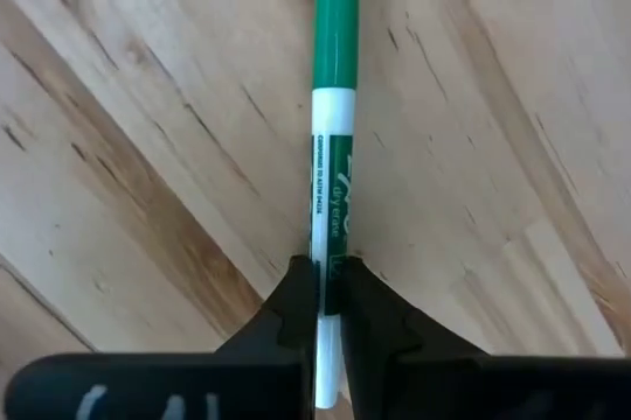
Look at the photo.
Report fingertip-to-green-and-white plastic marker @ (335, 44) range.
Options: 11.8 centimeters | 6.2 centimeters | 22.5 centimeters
6.2 centimeters
